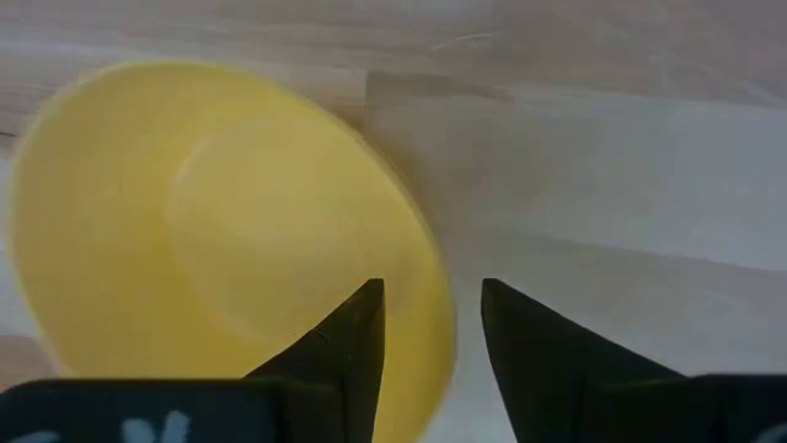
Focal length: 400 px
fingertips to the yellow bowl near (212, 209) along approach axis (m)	0.04
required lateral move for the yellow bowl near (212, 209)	left
